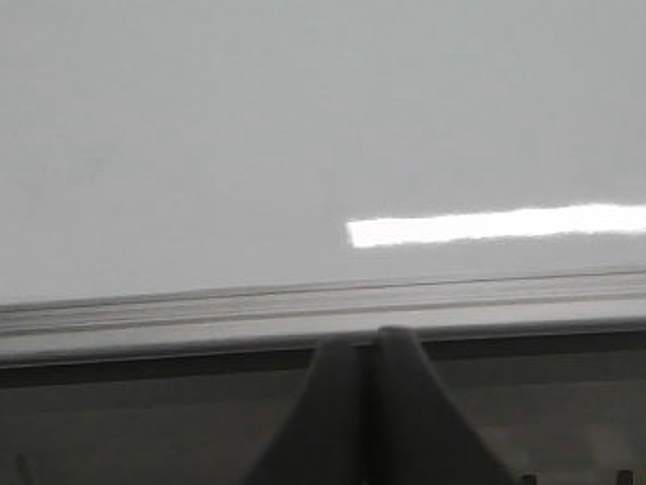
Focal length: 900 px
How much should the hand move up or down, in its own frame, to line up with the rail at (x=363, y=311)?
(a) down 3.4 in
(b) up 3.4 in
(a)
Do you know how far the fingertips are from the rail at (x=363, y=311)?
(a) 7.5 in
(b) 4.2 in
(a)
